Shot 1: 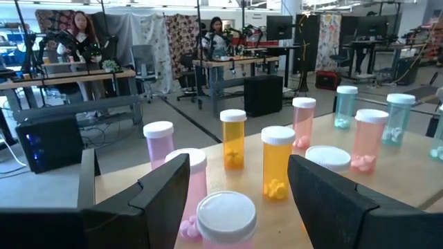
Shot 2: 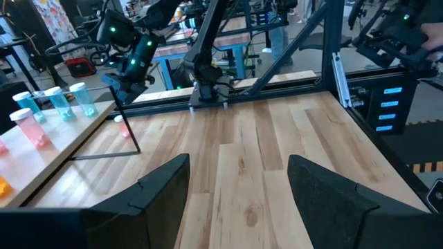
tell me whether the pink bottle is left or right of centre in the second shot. left
